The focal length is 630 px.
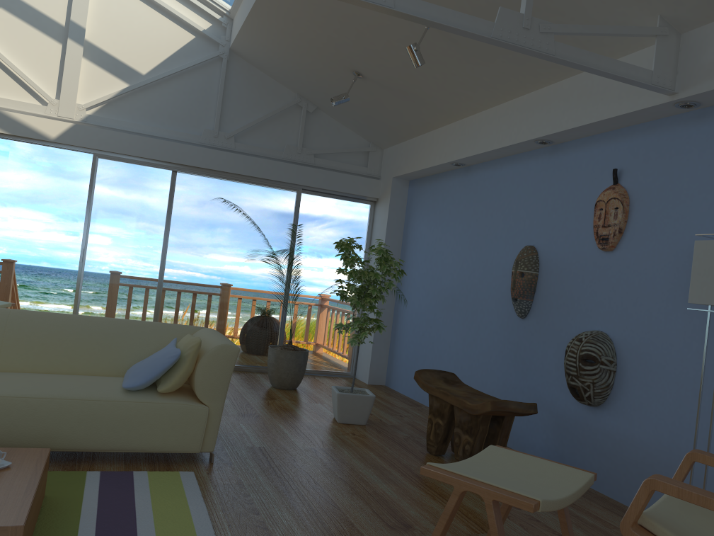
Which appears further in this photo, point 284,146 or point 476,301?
point 284,146

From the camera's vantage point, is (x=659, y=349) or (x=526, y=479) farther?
(x=659, y=349)

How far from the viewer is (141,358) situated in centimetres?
377

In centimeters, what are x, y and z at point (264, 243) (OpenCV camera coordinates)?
(-97, -26, 655)

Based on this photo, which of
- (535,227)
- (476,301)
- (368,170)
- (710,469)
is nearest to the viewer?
(710,469)

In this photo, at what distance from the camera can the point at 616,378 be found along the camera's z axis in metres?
3.68

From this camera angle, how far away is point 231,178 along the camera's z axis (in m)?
6.39

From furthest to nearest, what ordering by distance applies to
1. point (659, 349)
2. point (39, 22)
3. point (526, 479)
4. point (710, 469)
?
point (39, 22)
point (659, 349)
point (710, 469)
point (526, 479)

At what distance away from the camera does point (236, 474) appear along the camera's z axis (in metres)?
3.23

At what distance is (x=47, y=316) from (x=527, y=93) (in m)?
3.52

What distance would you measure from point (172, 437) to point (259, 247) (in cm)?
349

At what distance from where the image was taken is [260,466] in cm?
342

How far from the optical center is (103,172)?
5.99 m

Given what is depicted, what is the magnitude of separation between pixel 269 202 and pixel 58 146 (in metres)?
2.04

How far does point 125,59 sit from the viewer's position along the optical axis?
6.06 metres

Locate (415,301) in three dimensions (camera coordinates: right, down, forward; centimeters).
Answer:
(58, 33, 624)

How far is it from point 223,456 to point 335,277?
3.54 meters

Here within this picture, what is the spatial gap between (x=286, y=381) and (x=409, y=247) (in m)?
1.91

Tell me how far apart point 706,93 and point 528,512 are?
7.50 feet

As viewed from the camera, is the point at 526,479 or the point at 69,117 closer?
the point at 526,479

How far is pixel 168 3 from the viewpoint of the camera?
20.3 feet

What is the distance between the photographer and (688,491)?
174cm

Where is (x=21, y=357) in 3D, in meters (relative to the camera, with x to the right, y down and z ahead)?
(-1.89, 0.51, 3.54)
